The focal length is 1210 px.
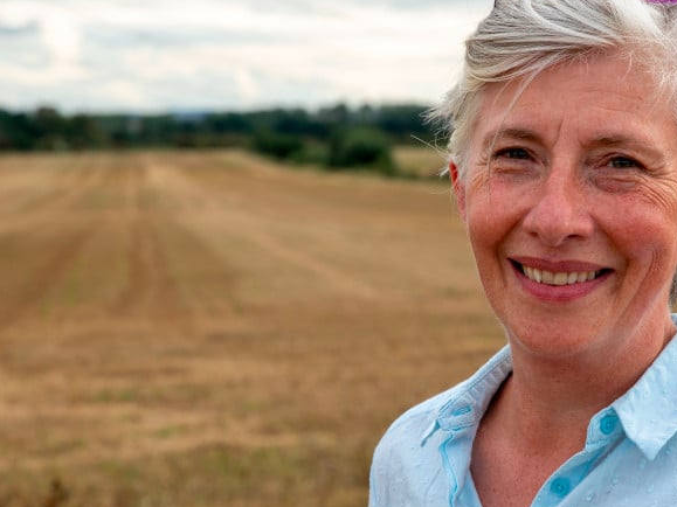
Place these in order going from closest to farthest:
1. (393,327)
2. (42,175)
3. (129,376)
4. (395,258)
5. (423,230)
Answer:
1. (129,376)
2. (393,327)
3. (395,258)
4. (423,230)
5. (42,175)

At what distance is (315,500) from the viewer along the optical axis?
8091mm

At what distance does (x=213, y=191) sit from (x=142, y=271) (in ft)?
113

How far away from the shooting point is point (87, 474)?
978 centimetres

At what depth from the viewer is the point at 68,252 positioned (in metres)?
33.0

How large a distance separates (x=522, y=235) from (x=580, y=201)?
109 millimetres

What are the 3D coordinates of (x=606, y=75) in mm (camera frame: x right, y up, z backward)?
(369, 246, -1654)

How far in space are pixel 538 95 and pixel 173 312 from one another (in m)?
20.8

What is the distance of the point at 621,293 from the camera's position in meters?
1.71

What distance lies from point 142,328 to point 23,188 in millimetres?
47042

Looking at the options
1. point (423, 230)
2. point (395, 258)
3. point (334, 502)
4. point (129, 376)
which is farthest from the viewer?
point (423, 230)

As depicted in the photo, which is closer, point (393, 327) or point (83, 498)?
point (83, 498)

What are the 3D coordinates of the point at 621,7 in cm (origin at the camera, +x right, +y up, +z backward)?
(38, 33, -163)

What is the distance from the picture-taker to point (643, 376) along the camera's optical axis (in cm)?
168

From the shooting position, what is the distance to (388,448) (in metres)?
2.08

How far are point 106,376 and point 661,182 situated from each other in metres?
14.7

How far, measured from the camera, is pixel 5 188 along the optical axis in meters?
65.4

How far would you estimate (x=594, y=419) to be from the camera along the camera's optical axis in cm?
164

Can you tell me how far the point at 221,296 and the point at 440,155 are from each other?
73.3 ft

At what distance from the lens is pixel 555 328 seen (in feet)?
5.68

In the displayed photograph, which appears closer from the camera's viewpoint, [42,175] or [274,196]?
[274,196]

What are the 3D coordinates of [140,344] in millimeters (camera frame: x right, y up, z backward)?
(-2993, -1379, -18618)
